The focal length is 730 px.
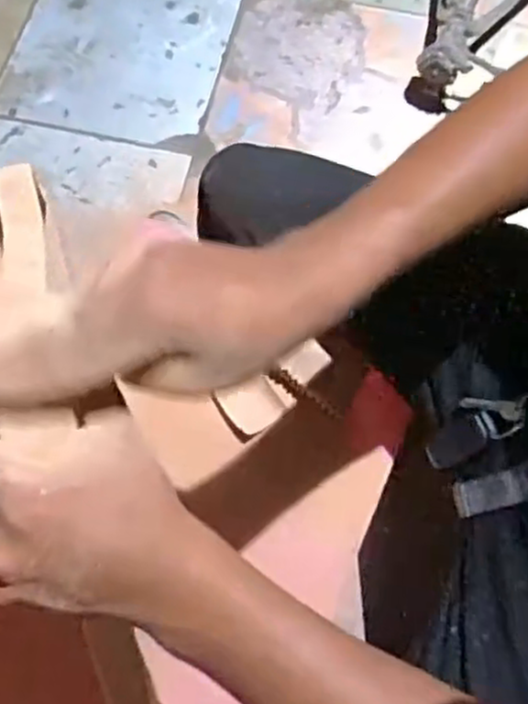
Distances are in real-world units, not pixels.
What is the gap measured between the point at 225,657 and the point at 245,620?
1.9 centimetres

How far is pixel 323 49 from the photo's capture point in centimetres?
126.8

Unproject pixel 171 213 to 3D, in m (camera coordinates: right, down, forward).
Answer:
(-0.152, -0.236, 1.184)

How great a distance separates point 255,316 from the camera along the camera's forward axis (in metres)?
0.358

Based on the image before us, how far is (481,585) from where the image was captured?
566 mm

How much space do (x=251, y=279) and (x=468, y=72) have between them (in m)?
0.954

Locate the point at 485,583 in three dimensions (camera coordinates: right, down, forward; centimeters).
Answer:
(15.8, 15.7, 56.2)

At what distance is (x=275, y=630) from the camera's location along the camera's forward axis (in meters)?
0.366

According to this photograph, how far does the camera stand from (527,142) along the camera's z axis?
403 millimetres

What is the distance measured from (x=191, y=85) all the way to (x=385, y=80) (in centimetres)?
35.5

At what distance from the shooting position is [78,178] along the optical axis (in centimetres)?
120.0

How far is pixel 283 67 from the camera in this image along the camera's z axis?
1262 mm

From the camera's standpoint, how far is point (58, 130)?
4.038 feet

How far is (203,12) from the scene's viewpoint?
1.281m

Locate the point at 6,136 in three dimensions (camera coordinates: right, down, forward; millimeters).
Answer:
(-443, -377, 1209)

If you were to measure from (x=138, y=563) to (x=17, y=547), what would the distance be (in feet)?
0.178

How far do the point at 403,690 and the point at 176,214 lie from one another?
925mm

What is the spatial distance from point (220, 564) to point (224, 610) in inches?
0.79
